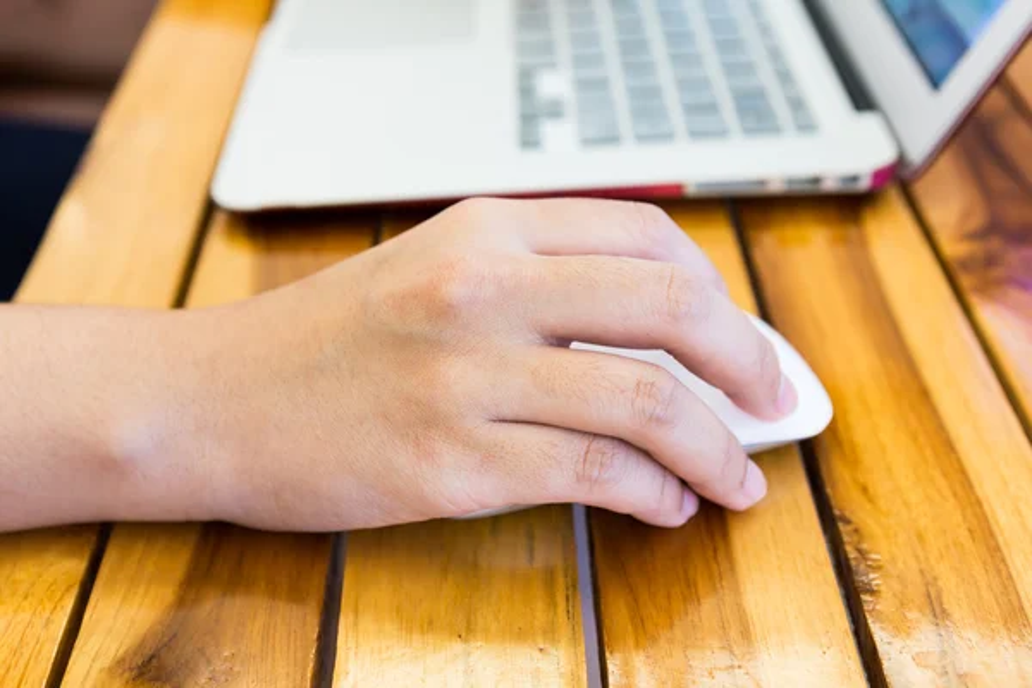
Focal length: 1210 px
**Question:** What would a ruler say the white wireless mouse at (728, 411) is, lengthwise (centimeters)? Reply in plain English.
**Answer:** The length of the white wireless mouse at (728, 411) is about 10.3 centimeters.

